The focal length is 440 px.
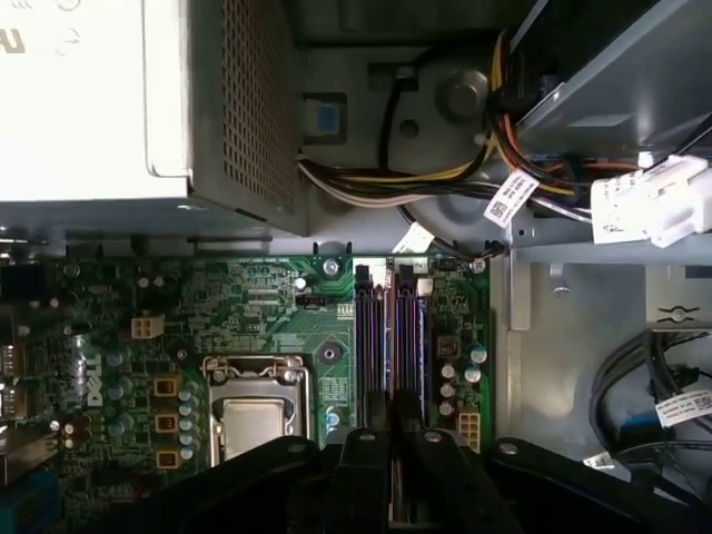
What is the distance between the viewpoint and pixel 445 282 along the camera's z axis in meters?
0.22

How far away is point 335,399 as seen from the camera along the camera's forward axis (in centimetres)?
22.1

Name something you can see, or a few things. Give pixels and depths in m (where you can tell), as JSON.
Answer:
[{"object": "socket", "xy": [254, 417], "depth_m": 0.217}, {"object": "board", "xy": [257, 323], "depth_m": 0.221}, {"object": "ram", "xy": [393, 334]}]

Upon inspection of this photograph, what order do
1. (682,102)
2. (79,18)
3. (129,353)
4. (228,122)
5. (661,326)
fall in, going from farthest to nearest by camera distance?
(129,353)
(661,326)
(682,102)
(228,122)
(79,18)

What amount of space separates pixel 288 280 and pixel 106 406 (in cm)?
11.5

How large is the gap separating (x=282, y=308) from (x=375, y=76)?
5.06 inches

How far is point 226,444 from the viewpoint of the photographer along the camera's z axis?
21.8cm

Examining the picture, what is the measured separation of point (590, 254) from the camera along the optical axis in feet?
0.47

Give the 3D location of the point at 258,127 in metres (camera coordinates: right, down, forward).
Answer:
(-0.029, -0.042, 0.128)

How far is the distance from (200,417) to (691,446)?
236mm

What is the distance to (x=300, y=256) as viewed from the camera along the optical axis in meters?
0.22

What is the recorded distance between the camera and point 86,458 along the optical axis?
225 mm

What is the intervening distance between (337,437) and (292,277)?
11.1cm

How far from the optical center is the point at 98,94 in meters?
0.08

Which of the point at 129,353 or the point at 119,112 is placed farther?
the point at 129,353

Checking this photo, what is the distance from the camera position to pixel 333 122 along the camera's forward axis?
0.23 m

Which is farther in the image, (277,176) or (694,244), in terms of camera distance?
(277,176)

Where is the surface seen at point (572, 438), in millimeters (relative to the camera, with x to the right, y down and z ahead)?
(117, 91, 236)
